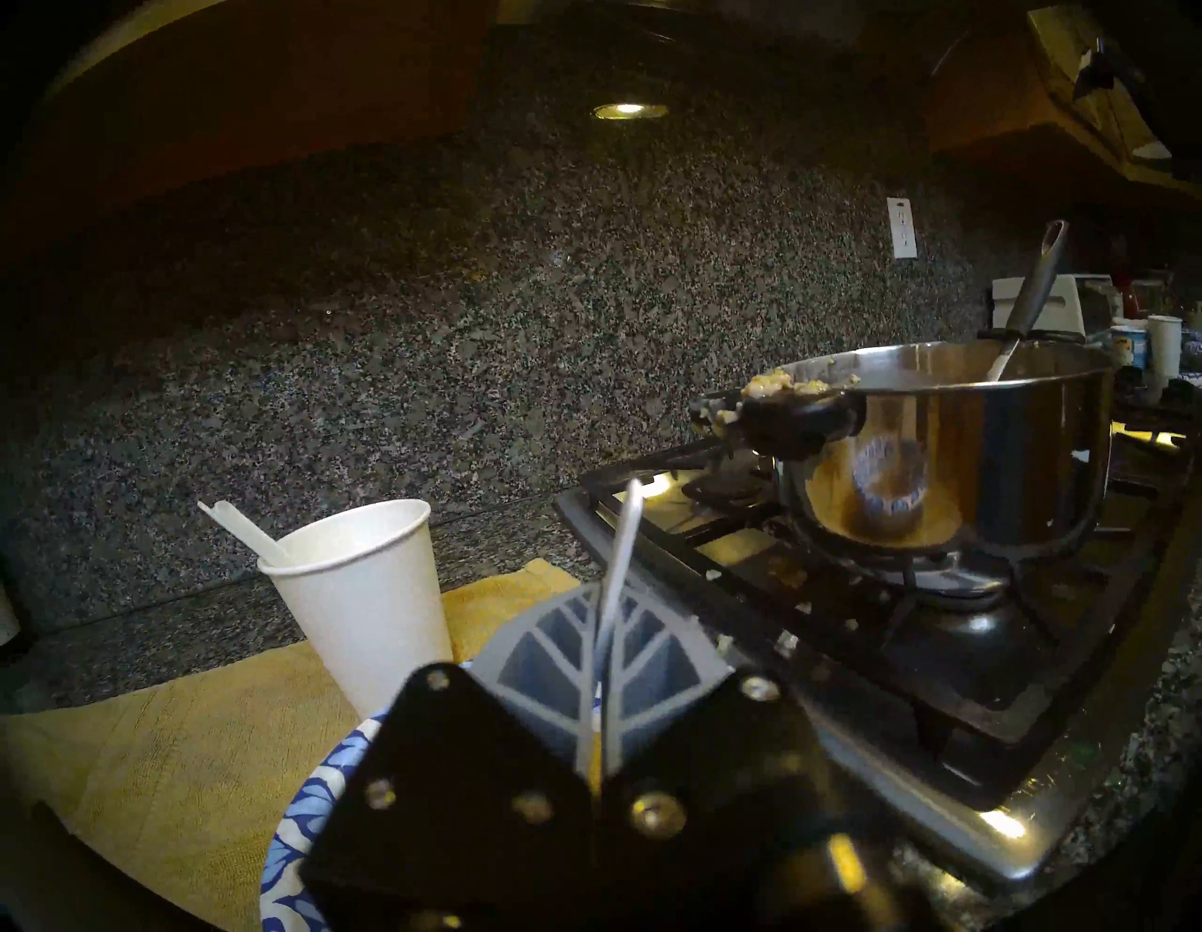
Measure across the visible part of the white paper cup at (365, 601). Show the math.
Real size ≈ 6.9 cm
Endpoints: (309, 640), (433, 556)
Apparent size = √((433 - 309)² + (640 - 556)²) = 150 px
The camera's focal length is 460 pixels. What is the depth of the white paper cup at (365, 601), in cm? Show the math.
Distance = focal length × real size / apparent size = 460 × 6.9 / 150 = 21.2 cm
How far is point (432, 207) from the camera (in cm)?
49.5
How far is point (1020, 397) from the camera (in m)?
0.153
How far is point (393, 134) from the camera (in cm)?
45.4
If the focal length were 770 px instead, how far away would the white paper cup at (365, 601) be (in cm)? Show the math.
Distance = focal length × real size / apparent size = 770 × 6.9 / 150 = 35.4 cm
